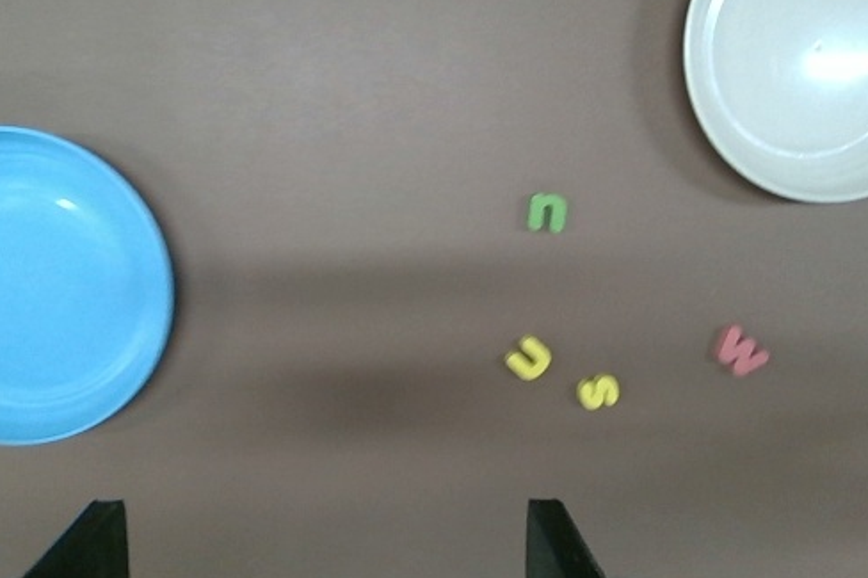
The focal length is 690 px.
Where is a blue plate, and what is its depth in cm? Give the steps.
Position in the image: (4, 269)
Opposite edges: (5, 127), (5, 443)
Size in pixels = 443 - 127 = 316 px
Physical size ≈ 19.8 cm
Distance = focal length × physical size / size in pixels = 690 × 19.8 / 316 = 43.2 cm
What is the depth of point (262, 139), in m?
0.437
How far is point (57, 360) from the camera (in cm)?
44.3
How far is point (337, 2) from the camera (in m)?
0.428
